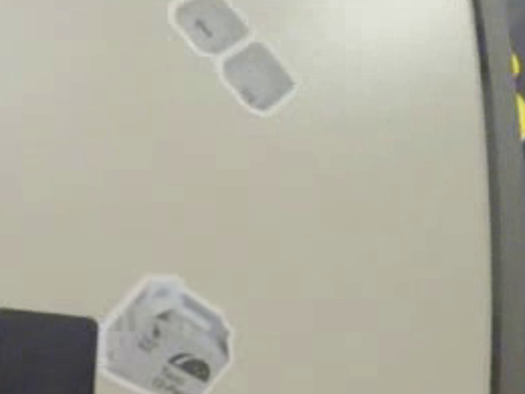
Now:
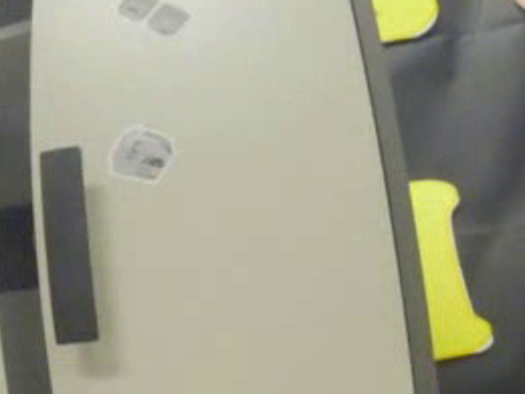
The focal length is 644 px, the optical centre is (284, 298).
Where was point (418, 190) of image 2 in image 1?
hidden
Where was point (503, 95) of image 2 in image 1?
out of view
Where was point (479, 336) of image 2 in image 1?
out of view
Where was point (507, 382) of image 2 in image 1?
out of view
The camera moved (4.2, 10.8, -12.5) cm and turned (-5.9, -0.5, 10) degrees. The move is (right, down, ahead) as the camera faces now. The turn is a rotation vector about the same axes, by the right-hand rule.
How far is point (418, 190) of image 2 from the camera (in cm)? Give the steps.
In image 1: hidden, so can't triangulate
Depth ≈ 87.2 cm
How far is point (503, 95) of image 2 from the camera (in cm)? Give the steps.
In image 1: out of view, so can't triangulate
Depth ≈ 84.9 cm
